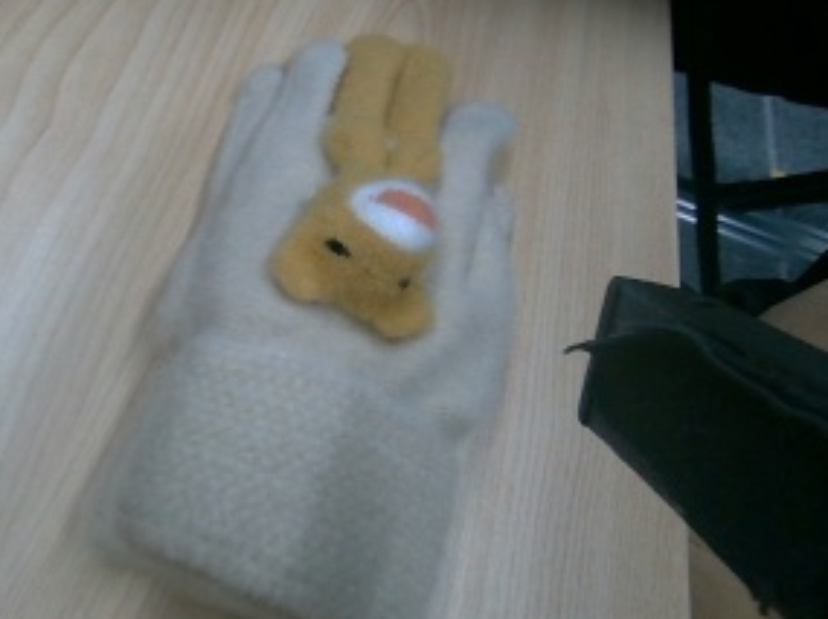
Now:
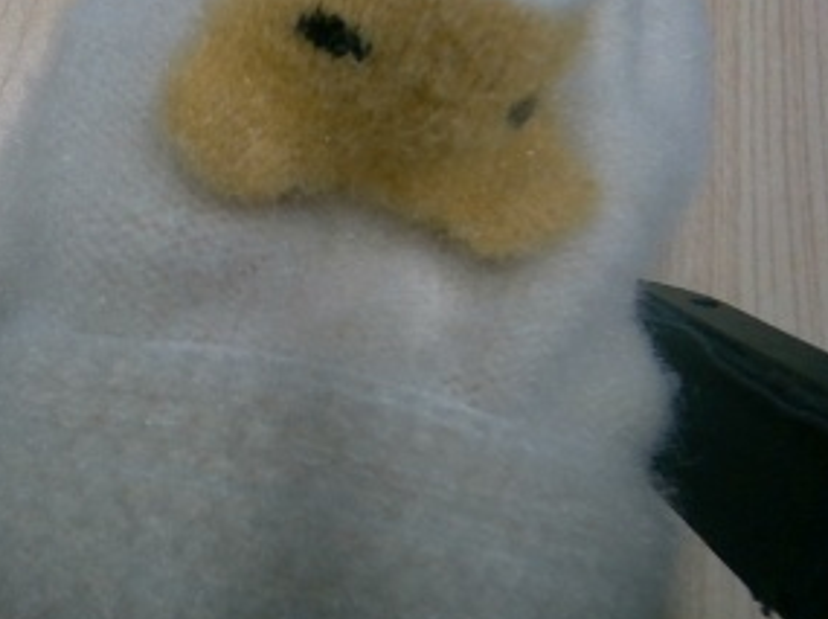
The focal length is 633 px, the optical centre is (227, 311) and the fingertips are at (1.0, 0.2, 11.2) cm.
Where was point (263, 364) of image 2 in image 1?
[302, 361]
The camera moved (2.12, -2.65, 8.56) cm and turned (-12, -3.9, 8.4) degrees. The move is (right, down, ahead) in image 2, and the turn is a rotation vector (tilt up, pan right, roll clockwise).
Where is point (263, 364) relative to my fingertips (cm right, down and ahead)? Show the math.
Same point in image 1: (302, 361)
Lens distortion: small
Corrected for the turn = (302, 361) rotated by (12, 3.9, -8.4) degrees = (344, 213)
Parallax in y = 213 - 364 = -151 px
Pixels from centre = 213 - 311 = -98 px
Depth = (focal length * move down - pixels from centre * move ahead) / parallax = (633 * (-2.65) - (-98) * 8.56) / (-151) = (-1677.45 - (-838.88)) / (-151) = -838.57 / (-151) = 5.6 cm
Right of the camera = (x - centre x) * depth / focal length = (263 - 227) * 5.6 / 633 = 0.3 cm
Down from the camera = (y - centre y) * depth / focal length = (364 - 311) * 5.6 / 633 = 0.5 cm
From the fingertips = (right, down, depth) - fingertips = (0.3, 0.5, 5.6) - (1.0, 0.2, 11.2) = (-0.7, 0.3, -5.6) cm
Between the fingers? no
